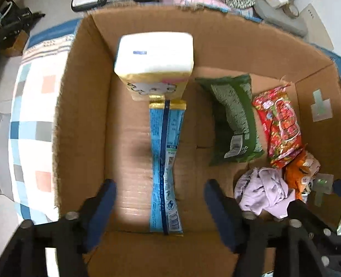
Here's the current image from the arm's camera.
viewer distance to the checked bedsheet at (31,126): 19.5 cm.
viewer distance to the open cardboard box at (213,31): 15.2 cm.
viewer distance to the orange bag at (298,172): 18.3 cm.
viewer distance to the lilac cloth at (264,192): 18.1 cm.
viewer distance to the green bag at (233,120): 18.0 cm.
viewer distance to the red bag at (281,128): 19.6 cm.
